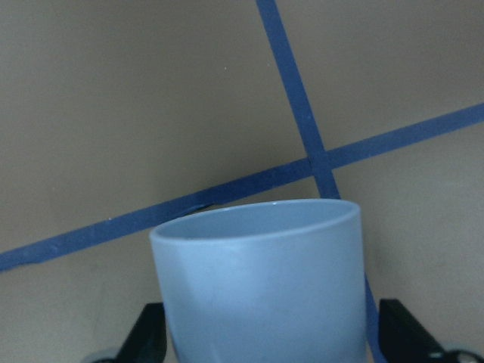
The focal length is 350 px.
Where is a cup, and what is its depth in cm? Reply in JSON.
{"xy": [261, 280], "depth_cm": 9.9}
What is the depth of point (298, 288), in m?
0.10
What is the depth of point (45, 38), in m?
0.17
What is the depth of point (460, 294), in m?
0.19
